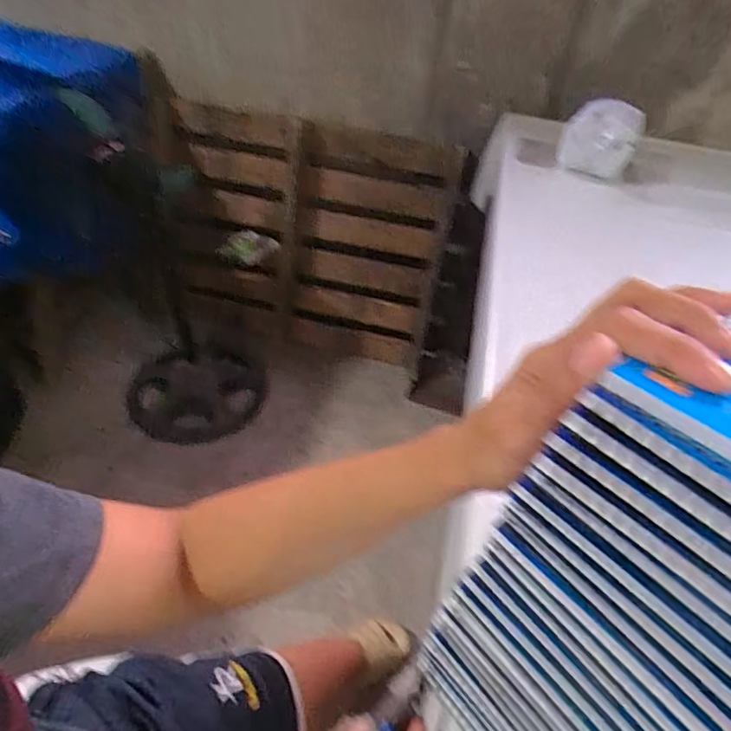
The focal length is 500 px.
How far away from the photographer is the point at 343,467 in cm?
29.9

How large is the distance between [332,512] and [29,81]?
1279 millimetres

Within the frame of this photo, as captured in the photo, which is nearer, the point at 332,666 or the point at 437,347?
the point at 332,666

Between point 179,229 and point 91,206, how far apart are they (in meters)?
0.468

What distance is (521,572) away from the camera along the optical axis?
0.226 m

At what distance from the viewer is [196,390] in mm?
1508

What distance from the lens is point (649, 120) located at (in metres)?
1.269

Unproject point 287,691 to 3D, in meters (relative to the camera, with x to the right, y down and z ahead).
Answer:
(-0.078, 0.325, 0.499)

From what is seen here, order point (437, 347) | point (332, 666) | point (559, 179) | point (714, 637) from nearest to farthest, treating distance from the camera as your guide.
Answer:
point (714, 637), point (332, 666), point (559, 179), point (437, 347)

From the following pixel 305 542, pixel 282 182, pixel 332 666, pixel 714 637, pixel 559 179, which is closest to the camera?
pixel 714 637

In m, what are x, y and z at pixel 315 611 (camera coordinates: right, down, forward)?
(-0.111, 0.552, 1.120)

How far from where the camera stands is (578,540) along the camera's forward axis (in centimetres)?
19.3

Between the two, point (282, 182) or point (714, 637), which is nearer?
point (714, 637)

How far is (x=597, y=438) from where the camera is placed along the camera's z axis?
0.557ft

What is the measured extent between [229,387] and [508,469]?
4.517 ft

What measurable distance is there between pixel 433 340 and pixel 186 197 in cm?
90.1

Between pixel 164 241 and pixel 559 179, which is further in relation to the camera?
pixel 164 241

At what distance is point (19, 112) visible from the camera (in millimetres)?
1105

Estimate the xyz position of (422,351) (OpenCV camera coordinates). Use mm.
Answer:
(185, -47, 1632)

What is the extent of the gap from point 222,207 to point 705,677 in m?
1.616

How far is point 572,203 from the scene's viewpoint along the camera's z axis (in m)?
1.106

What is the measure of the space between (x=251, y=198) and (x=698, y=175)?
1173 mm

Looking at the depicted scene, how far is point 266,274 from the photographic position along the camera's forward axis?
5.348ft
